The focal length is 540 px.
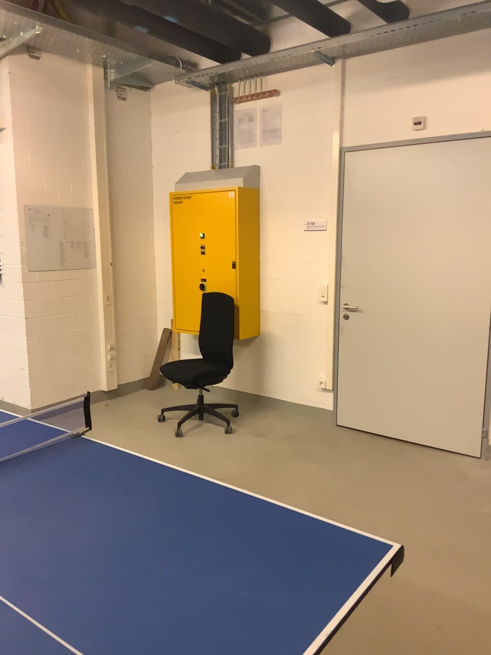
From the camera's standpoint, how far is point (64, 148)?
15.3 ft

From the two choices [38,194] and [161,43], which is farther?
[38,194]

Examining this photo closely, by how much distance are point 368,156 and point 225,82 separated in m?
1.55

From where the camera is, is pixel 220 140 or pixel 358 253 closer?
pixel 358 253

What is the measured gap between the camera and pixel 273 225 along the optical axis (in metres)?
4.70

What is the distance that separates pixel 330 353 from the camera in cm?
449

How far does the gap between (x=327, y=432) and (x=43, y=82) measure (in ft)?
12.1

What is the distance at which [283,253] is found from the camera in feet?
15.3

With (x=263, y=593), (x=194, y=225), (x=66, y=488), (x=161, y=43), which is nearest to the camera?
(x=263, y=593)

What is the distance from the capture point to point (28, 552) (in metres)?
1.40

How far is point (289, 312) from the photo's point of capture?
4711 millimetres

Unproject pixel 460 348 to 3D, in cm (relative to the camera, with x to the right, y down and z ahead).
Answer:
(153, 20, 385)

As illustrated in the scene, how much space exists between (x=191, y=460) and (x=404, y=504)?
146 centimetres

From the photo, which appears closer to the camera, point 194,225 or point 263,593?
point 263,593

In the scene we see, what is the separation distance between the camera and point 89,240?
4922 mm

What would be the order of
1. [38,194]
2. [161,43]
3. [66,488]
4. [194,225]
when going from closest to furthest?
[66,488] → [161,43] → [38,194] → [194,225]

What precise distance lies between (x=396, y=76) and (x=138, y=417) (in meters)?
3.37

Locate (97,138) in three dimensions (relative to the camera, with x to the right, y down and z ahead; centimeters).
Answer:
(-133, -164, 490)

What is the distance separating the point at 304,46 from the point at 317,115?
539 millimetres

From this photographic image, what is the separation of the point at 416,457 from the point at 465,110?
2.41m

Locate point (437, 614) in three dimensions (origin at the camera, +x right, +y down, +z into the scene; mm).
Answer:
(804, 1224, 2264)

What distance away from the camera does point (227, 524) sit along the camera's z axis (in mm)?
1527

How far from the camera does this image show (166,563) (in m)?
1.35
